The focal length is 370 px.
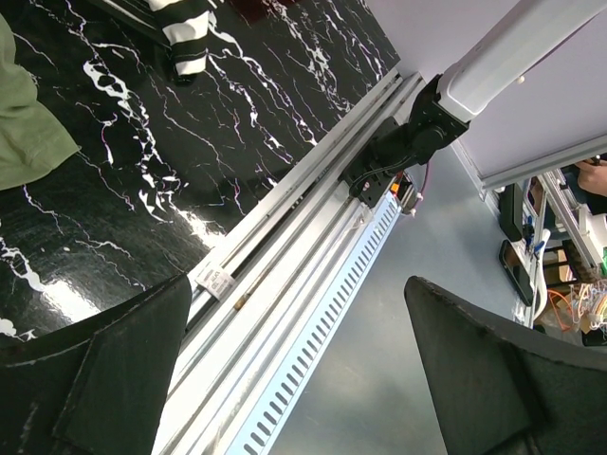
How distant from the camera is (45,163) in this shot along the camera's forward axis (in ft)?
0.902

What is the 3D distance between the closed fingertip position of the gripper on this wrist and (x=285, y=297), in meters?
0.263

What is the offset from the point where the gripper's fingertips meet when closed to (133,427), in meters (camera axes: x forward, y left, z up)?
(-0.051, 0.044, -0.034)

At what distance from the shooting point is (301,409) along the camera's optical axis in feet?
1.244

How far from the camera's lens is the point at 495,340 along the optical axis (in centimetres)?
8.1

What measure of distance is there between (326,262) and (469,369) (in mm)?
365

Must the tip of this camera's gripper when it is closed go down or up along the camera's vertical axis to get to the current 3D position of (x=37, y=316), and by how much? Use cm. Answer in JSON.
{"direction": "down", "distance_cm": 4.2}

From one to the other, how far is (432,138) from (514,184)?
54.3 centimetres

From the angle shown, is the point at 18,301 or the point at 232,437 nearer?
the point at 18,301

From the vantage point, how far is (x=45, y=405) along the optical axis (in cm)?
6.5

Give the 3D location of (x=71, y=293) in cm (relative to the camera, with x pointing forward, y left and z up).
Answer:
(27.8, 17.7, -4.7)

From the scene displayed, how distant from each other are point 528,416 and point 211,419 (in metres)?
0.307

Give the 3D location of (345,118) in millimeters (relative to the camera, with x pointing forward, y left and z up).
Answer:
(568, -63, 172)

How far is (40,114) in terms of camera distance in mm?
285

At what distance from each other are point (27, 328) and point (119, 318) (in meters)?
0.226

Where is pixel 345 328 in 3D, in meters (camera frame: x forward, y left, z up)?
(0.450, -0.050, -0.119)

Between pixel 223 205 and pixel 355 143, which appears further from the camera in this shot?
pixel 355 143

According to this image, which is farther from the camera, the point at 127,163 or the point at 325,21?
the point at 325,21

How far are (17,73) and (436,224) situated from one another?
603 mm

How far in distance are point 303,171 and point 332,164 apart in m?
0.059

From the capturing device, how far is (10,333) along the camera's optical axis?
0.249 meters

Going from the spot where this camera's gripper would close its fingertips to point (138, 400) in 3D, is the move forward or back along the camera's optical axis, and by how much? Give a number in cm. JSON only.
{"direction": "back", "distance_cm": 4.8}

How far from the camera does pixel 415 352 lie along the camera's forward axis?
525mm

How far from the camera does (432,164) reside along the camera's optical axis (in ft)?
2.313

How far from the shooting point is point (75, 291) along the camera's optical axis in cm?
28.0

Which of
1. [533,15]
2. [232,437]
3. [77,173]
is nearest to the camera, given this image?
[77,173]

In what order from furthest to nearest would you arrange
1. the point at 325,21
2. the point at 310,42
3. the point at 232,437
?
the point at 325,21 → the point at 310,42 → the point at 232,437
